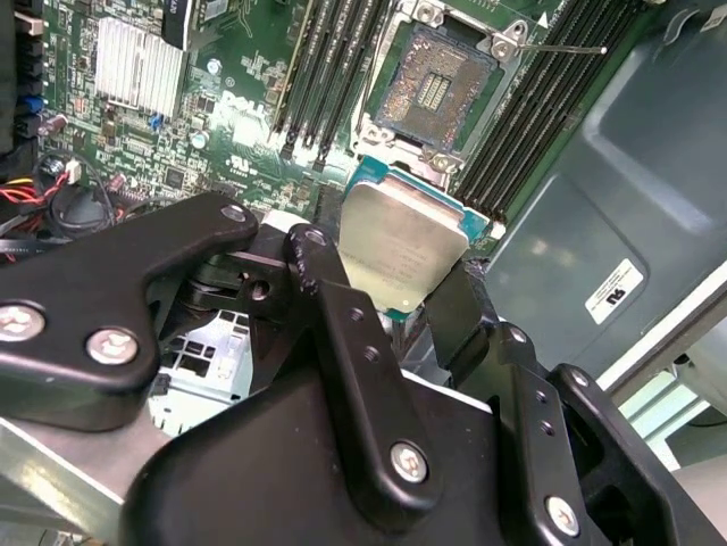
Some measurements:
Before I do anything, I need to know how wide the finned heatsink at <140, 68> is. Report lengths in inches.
1.9 in
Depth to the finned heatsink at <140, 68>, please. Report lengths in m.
0.247 m
